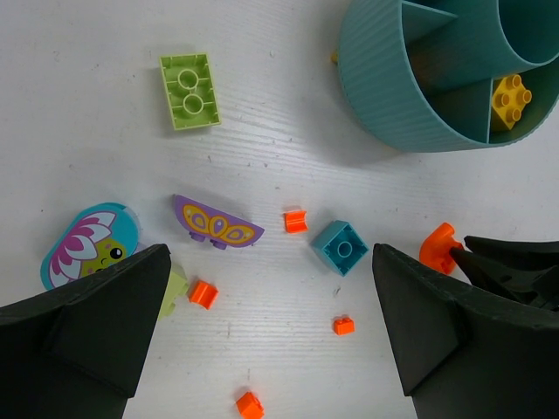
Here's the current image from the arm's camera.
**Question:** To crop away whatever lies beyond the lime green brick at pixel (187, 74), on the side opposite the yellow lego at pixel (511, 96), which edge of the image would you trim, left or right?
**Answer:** left

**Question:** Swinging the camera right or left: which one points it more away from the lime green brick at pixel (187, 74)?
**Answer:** right

